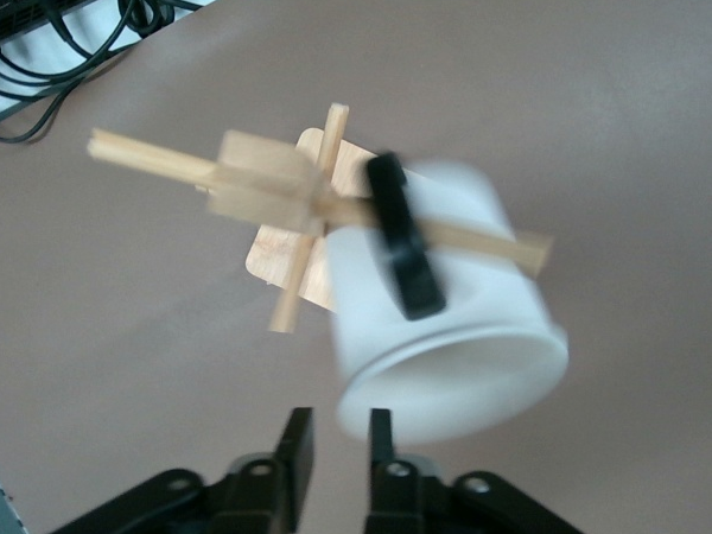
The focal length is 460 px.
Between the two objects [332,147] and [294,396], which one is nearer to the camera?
[332,147]

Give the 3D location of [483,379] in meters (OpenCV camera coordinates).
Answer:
(0.060, 0.053, 0.212)

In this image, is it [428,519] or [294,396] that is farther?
[294,396]

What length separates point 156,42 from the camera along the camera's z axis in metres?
0.482

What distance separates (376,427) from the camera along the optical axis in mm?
144

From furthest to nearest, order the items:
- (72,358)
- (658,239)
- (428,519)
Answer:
(72,358) → (658,239) → (428,519)

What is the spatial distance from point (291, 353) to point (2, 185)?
35.4cm

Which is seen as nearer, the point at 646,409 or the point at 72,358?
the point at 646,409

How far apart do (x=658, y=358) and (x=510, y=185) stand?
0.776 feet

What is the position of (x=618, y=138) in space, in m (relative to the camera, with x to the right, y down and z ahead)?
(0.267, -0.131, 0.459)

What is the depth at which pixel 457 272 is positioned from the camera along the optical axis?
167 millimetres

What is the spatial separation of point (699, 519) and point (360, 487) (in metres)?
0.359

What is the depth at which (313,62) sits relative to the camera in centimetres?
47.4

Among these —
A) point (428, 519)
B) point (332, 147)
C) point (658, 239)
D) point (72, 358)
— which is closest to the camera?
point (428, 519)

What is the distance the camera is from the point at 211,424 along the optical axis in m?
0.492

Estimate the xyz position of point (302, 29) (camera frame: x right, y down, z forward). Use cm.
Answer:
(-5.5, -24.3, 47.3)

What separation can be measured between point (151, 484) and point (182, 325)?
0.403 m

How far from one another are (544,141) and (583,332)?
0.201 m

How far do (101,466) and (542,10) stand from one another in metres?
0.667

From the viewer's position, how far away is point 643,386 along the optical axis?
0.464 m

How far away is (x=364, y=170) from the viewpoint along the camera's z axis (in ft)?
0.510

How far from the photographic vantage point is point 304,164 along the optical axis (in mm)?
141

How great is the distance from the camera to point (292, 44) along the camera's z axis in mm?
474
